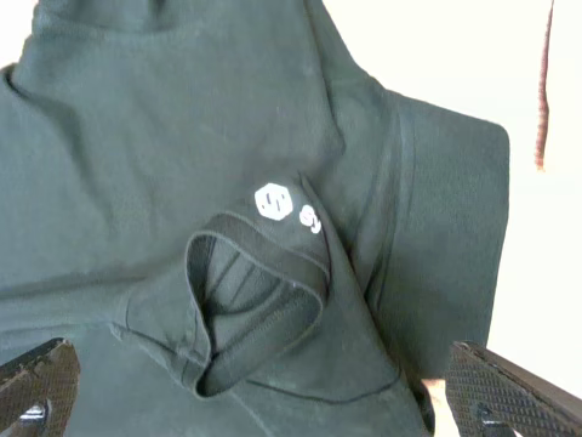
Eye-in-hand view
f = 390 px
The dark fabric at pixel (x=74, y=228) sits 29 centimeters from the camera.
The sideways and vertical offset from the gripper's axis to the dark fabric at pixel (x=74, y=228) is 14 centimeters to the left and 6 centimeters down.
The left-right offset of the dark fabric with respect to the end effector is 14 centimeters to the left.
